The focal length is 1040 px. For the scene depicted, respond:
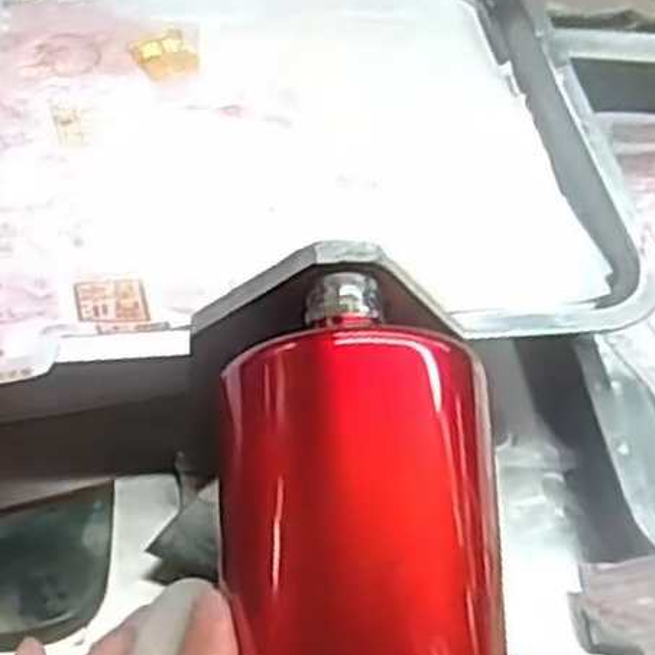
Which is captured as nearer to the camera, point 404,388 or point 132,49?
point 404,388

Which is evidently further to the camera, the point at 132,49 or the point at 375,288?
the point at 132,49

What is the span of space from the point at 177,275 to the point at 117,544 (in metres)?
0.114

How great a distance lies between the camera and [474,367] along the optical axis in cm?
32.7

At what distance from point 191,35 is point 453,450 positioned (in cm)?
30.1

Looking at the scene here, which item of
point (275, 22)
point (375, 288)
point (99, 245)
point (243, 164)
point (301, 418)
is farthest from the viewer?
point (275, 22)

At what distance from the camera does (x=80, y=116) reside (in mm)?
489

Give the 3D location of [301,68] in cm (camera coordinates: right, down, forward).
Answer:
(-1.4, -12.6, 52.6)

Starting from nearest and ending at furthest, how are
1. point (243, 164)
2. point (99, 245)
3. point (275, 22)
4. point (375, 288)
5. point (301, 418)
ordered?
1. point (301, 418)
2. point (375, 288)
3. point (99, 245)
4. point (243, 164)
5. point (275, 22)

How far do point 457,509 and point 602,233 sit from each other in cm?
20.4

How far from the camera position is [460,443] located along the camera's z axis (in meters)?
0.315

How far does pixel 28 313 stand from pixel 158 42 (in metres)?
0.187

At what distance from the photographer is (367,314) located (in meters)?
0.343

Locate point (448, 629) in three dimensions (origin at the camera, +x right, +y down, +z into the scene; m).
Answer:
(0.034, 0.085, 0.290)

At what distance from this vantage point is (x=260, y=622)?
11.25 inches

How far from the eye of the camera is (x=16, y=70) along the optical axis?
49.9cm

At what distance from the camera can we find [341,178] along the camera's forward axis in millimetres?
496

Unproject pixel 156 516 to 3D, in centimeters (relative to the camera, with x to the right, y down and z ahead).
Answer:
(-7.0, 7.8, 42.0)

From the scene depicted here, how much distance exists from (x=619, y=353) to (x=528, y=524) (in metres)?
0.104

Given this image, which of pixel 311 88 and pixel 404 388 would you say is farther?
pixel 311 88

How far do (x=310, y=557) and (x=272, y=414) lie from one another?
4.5 centimetres

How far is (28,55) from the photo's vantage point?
50.4cm

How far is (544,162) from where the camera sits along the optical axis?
0.508 meters
